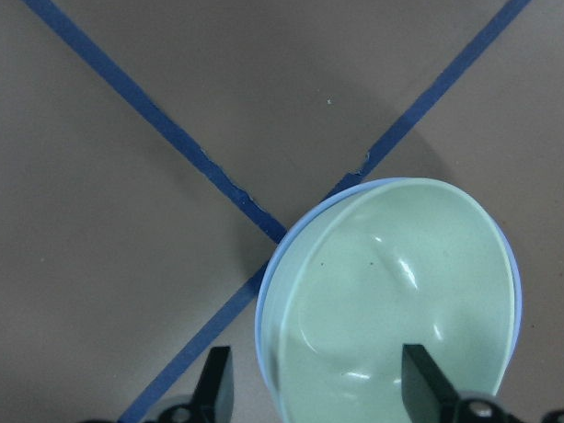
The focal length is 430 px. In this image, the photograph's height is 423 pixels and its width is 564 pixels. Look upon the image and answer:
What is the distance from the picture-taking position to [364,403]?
22.4 centimetres

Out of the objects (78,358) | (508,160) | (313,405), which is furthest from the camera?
(508,160)

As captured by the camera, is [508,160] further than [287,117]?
Yes

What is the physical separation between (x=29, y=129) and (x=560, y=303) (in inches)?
13.49

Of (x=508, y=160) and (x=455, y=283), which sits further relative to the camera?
(x=508, y=160)

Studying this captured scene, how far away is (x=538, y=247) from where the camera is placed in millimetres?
281

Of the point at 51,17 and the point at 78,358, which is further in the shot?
the point at 78,358

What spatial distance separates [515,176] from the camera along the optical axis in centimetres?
27.2

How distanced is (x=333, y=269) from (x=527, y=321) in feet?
0.505

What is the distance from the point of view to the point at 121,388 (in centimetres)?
24.2

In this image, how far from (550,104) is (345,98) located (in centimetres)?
13.7

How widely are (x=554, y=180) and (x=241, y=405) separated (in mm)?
244

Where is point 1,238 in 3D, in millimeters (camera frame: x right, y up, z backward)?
(-146, -14, -222)

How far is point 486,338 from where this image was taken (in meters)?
0.220

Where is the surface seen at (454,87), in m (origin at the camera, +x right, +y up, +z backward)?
(0.104, 0.075, -0.257)

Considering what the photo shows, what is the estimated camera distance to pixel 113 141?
0.742 ft

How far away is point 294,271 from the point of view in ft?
0.605

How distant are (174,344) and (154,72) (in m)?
0.151

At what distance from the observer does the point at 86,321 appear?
0.769 ft

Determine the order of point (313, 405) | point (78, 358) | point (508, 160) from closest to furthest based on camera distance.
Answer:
1. point (313, 405)
2. point (78, 358)
3. point (508, 160)

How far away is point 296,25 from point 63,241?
0.563 feet

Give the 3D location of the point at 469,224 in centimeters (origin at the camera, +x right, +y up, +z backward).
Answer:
(9.2, -0.7, -20.9)

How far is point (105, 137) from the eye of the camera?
22.5 cm
